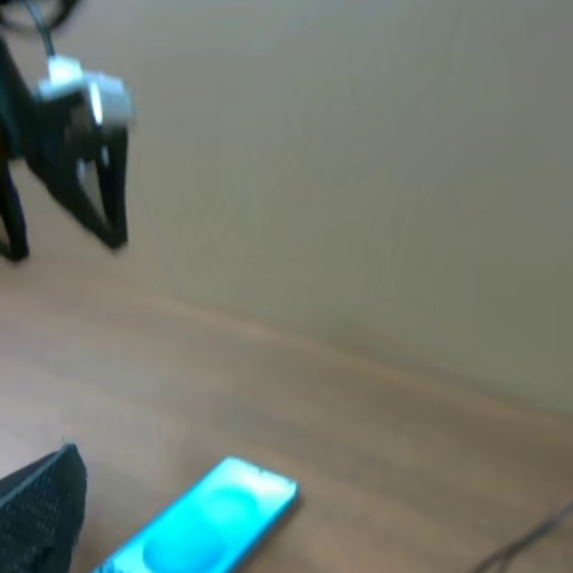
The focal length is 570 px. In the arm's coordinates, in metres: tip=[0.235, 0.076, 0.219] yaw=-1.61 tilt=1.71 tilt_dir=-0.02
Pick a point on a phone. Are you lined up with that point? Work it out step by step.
Phone: pixel (183, 554)
Spot straight below the gripper: below the image
Gap right in the image ≈ -0.077 m
Gap up in the image ≈ 0.206 m
Image right, in the arm's axes = (cos(yaw), sin(yaw)) = (cos(-1.61), sin(-1.61)) = (-0.039, -0.999)
Image up, in the arm's axes = (-sin(yaw), cos(yaw)) = (0.999, -0.039)
Move = gap right * image right + gap up * image up = -0.077 * (-0.039, -0.999) + 0.206 * (0.999, -0.039) = (0.209, 0.069) m
New position = tip + move = (0.235, 0.076) + (0.209, 0.069) = (0.444, 0.145) m
Length of the move = sqrt(0.209^2 + 0.069^2) = 0.220 m
Lined up (within 0.02 m)? 0.220 >= 0.02, so no
